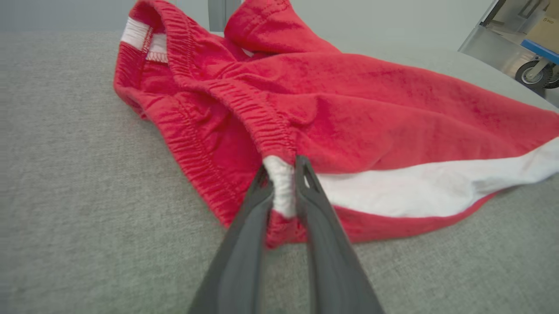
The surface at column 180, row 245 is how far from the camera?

Maybe 89 millimetres.

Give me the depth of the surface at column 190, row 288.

Estimated at 81 millimetres.

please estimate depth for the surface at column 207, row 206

Somewhere near 103 millimetres.

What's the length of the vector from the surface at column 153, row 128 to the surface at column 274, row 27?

roughly 111 millimetres

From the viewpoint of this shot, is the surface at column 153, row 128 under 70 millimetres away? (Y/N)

N

